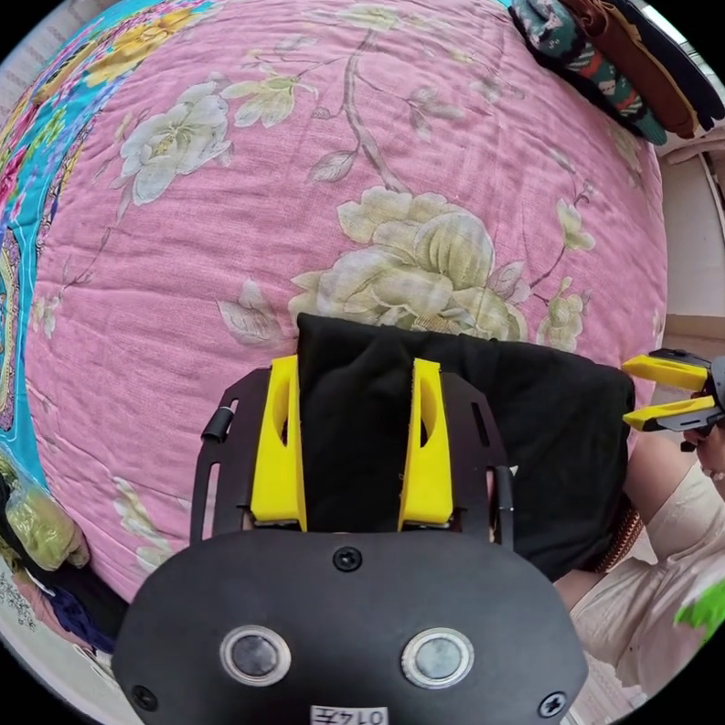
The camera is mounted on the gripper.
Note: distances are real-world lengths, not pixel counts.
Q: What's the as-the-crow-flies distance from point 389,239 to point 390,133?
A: 109mm
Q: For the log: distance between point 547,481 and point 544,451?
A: 42mm
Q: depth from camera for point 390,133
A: 174mm
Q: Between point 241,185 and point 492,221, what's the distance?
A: 221mm
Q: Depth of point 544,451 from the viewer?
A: 208mm
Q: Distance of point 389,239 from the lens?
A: 192mm
